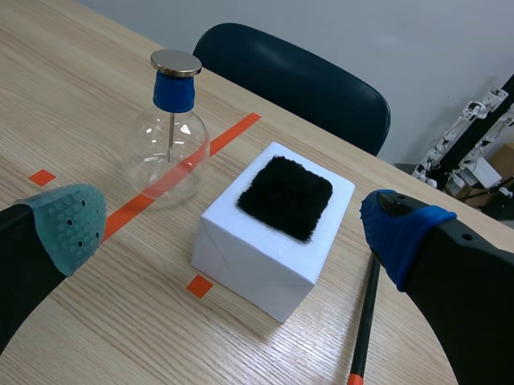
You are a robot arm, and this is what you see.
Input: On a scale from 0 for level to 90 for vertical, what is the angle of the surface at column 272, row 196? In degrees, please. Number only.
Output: 6
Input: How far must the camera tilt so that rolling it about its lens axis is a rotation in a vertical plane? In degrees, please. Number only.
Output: 43
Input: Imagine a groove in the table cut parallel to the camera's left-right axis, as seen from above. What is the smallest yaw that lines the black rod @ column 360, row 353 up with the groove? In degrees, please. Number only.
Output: 64
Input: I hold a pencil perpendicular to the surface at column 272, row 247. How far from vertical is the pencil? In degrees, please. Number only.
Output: 1
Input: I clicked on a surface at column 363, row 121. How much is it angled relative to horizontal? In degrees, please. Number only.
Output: 55
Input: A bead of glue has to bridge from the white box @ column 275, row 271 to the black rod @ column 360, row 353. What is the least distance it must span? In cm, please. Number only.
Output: 6
